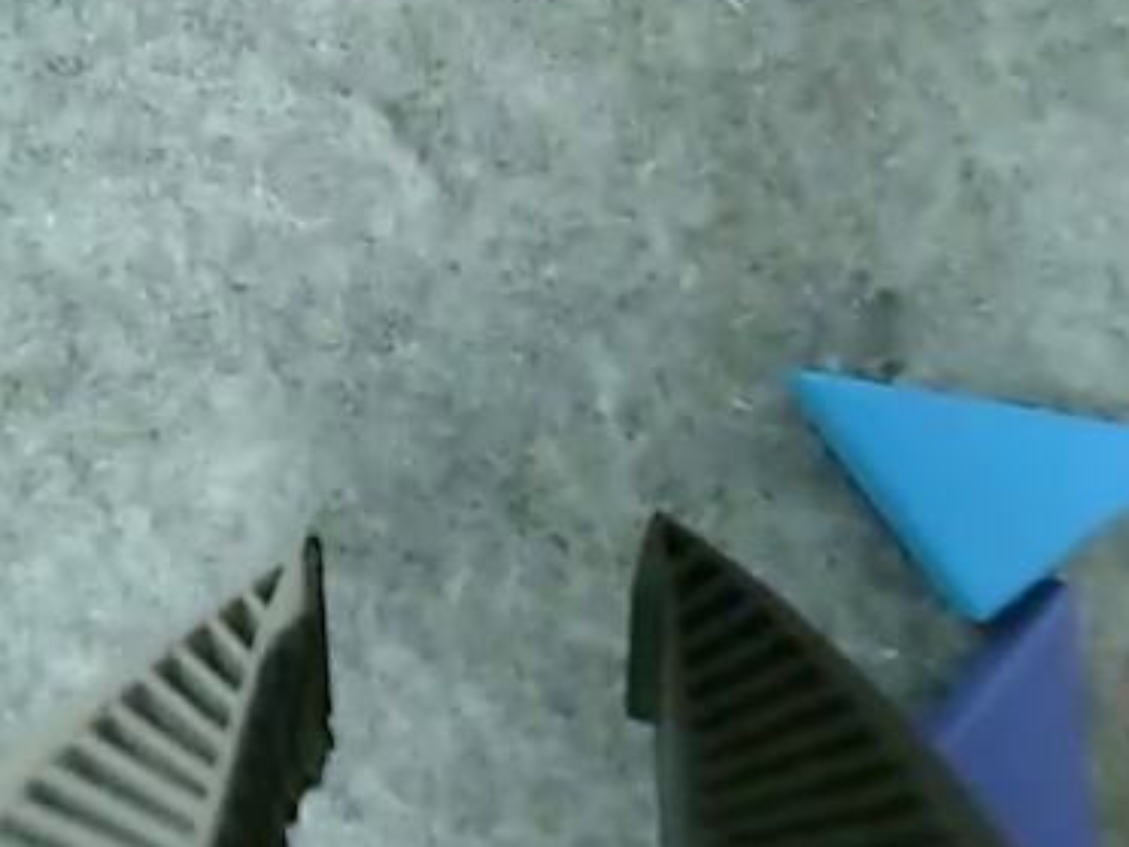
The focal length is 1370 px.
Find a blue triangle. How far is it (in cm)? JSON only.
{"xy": [987, 490], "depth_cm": 15.3}
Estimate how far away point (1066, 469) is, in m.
0.154
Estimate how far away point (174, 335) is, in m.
0.159
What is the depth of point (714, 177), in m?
0.166
